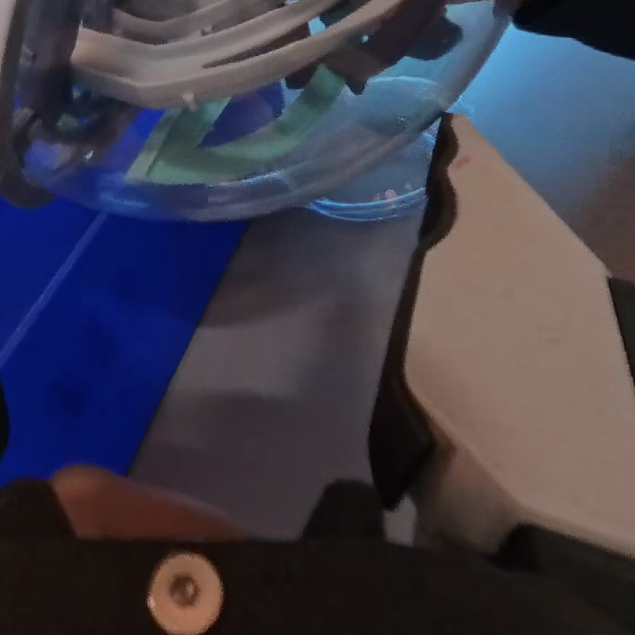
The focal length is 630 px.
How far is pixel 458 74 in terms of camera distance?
0.394 ft

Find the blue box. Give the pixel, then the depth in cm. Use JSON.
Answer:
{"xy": [93, 325], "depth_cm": 21.8}

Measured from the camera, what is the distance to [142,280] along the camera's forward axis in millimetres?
244

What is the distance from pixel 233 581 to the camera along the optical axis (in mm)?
58

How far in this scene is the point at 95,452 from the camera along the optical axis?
23.8cm

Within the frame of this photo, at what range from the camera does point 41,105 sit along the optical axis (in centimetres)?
8.8

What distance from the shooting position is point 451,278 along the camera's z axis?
0.300 feet
